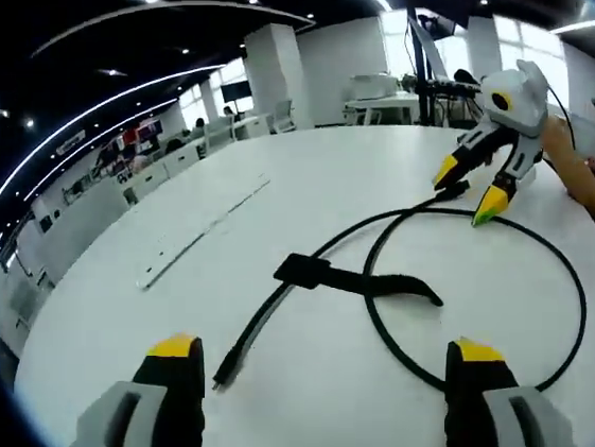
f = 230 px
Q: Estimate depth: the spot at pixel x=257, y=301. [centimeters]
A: The depth is 18.6 cm.
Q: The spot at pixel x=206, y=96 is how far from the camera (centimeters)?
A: Close to 539.7 cm.
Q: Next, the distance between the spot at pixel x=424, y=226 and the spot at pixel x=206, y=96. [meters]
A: I get 6.997 m.
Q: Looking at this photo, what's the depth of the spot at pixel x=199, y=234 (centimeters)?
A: The spot at pixel x=199, y=234 sits about 31.7 cm away.
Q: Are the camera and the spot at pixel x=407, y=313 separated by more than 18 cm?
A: No
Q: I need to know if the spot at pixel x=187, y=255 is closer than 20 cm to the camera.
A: No
